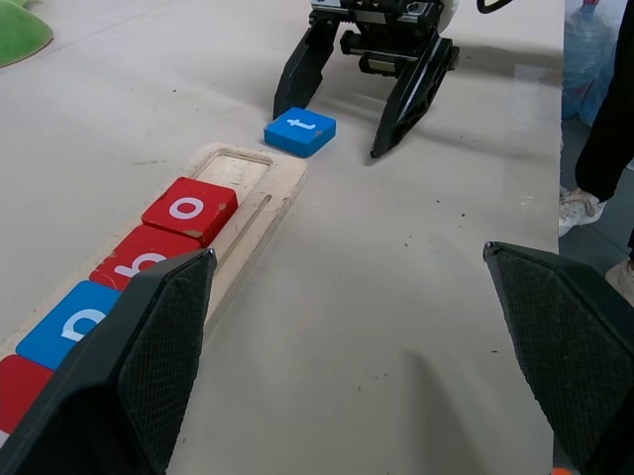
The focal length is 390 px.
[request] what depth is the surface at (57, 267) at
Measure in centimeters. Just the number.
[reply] 15.4
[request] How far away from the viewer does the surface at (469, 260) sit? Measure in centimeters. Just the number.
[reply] 15.8
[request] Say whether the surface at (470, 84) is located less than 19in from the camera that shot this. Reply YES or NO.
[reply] YES
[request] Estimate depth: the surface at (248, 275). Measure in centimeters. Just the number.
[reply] 15.3
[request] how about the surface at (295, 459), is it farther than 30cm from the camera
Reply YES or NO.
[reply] NO
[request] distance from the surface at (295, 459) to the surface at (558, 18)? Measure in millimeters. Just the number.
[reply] 455
